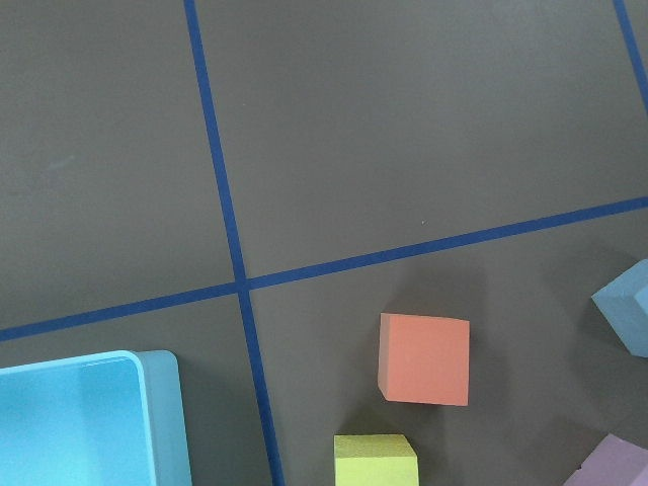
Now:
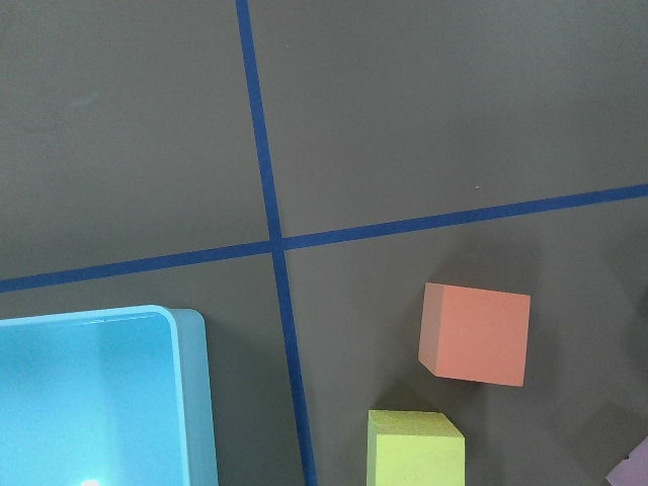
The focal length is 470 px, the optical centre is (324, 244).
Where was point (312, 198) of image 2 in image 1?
[272, 241]
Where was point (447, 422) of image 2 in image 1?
[404, 443]
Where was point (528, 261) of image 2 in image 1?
[474, 288]
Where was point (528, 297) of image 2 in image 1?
[466, 321]
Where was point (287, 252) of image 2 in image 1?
[251, 292]
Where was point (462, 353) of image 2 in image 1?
[410, 378]
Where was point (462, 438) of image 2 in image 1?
[415, 457]
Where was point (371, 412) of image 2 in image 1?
[336, 438]
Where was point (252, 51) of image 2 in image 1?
[212, 111]
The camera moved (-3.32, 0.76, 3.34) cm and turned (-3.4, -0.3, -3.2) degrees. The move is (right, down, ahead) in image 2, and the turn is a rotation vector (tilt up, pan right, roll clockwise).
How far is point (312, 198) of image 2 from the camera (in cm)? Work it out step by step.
Same point in image 1: (272, 241)
Lens distortion: small
Corrected for the turn = (272, 241) rotated by (3.4, 0.3, 3.2) degrees = (275, 210)
Shift in x = 275 - 312 = -37 px
Pixels from centre = 275 - 324 = -49 px
Depth = (focal length * move right - pixels from centre * move ahead) / shift = (470 * (-3.32) - (-49) * 3.34) / (-37) = (-1560.4 - (-163.66)) / (-37) = -1396.74 / (-37) = 37.7 cm
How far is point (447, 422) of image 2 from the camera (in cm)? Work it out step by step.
Same point in image 1: (404, 443)
Lens distortion: small
Corrected for the turn = (404, 443) rotated by (3.4, 0.3, 3.2) degrees = (394, 415)
Shift in x = 394 - 447 = -53 px
Pixels from centre = 394 - 324 = 70 px
Depth = (focal length * move right - pixels from centre * move ahead) / shift = (470 * (-3.32) - 70 * 3.34) / (-53) = (-1560.4 - 233.8) / (-53) = -1794.2 / (-53) = 33.9 cm
